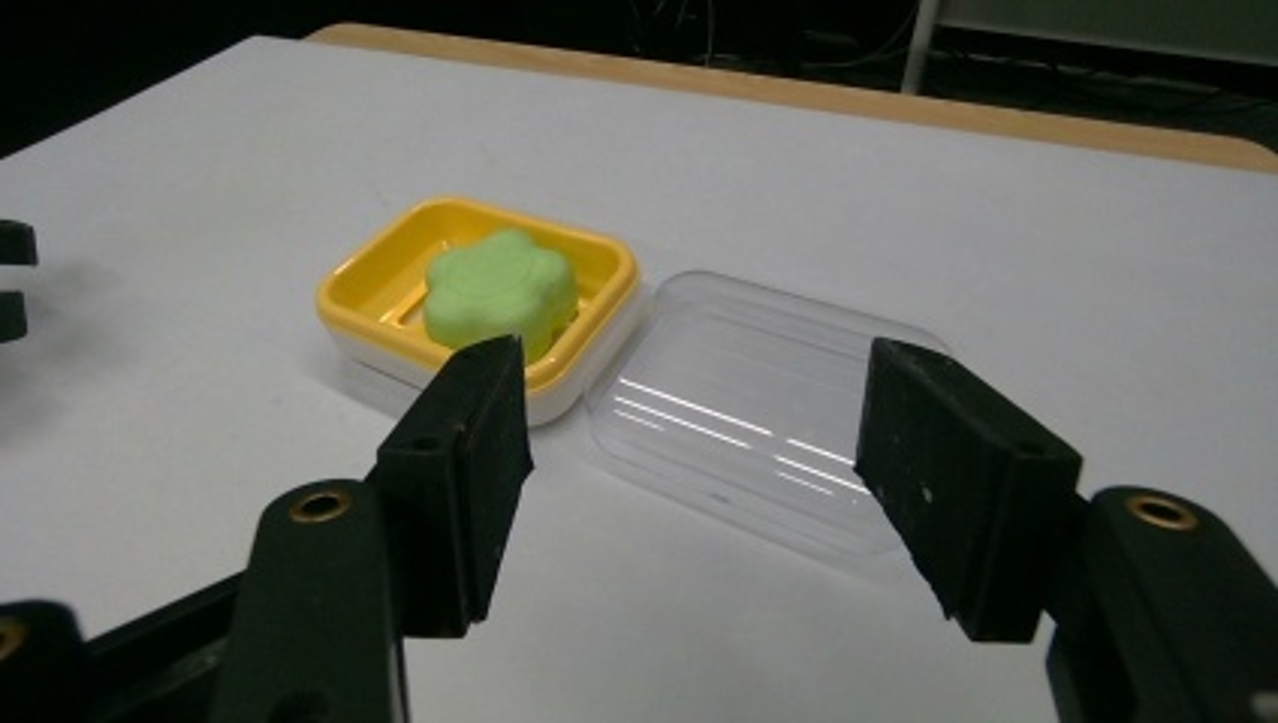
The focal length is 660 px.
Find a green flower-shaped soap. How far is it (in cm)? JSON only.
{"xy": [498, 281], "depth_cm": 26.4}
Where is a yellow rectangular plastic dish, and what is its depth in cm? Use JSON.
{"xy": [369, 293], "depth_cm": 30.7}
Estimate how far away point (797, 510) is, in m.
0.23
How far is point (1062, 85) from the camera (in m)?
1.67
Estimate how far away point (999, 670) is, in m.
0.19
